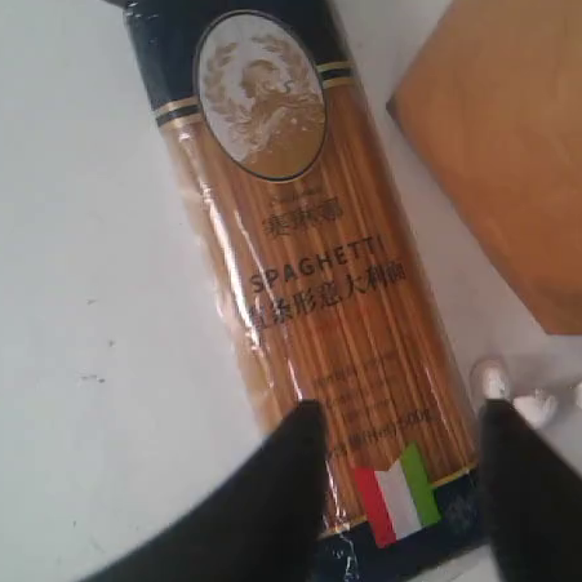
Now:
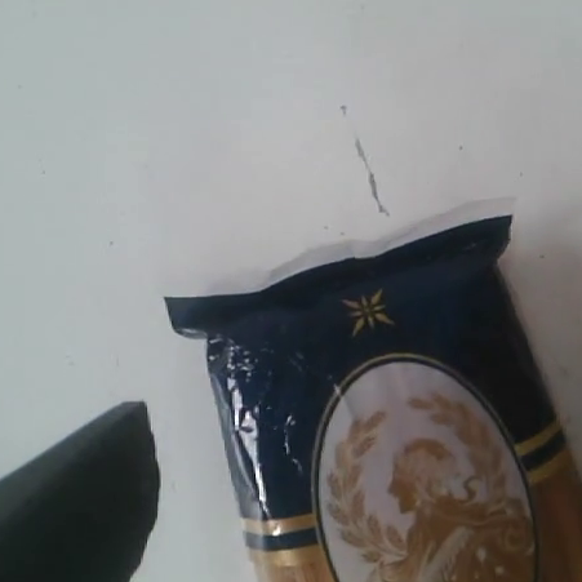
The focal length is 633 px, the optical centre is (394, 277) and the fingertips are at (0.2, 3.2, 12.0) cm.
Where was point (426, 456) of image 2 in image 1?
[262, 69]
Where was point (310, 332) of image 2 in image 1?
out of view
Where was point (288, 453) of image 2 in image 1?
[178, 63]
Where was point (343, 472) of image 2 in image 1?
[212, 75]
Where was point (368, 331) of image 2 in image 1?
out of view
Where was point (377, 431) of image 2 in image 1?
[232, 54]
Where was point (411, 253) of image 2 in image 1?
out of view
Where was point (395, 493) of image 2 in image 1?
[243, 87]
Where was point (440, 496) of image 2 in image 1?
[270, 90]
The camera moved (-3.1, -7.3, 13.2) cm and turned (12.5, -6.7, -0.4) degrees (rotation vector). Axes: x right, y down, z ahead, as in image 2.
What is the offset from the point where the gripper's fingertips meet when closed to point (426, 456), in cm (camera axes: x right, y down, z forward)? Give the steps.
Same point in image 1: (262, 69)
Lens distortion: small
With the camera's turn undone = (262, 69) rotated by (-12.5, 6.7, 0.4) degrees = (343, 216)
Parallax in y = 216 - 456 = -240 px
Pixels from centre = 216 - 277 = -61 px
Depth = (focal length * move down - pixels from centre * move ahead) / parallax = (633 * (-7.3) - (-61) * 13.2) / (-240) = (-4620.9 - (-805.2)) / (-240) = -3815.7 / (-240) = 15.9 cm
Right of the camera = (x - centre x) * depth / focal length = (426 - 394) * 15.9 / 633 = 0.8 cm
Down from the camera = (y - centre y) * depth / focal length = (456 - 277) * 15.9 / 633 = 4.5 cm
Offset = (right, down, depth) - fingertips = (0.8, 4.5, 15.9) - (0.2, 3.2, 12.0) = (0.6, 1.3, 3.9) cm
Between the fingers? no
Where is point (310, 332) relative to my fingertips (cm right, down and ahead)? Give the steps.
Same point in image 1: out of view, so can't triangulate
Estimated depth: about 17.0 cm
Right of the camera = (x - centre x) * depth / focal length = (310 - 394) * 17.0 / 633 = -2.3 cm
Down from the camera = (y - centre y) * depth / focal length = (332 - 277) * 17.0 / 633 = 1.5 cm
Offset = (right, down, depth) - fingertips = (-2.3, 1.5, 17.0) - (0.2, 3.2, 12.0) = (-2.5, -1.7, 5.0) cm
Between the fingers? no
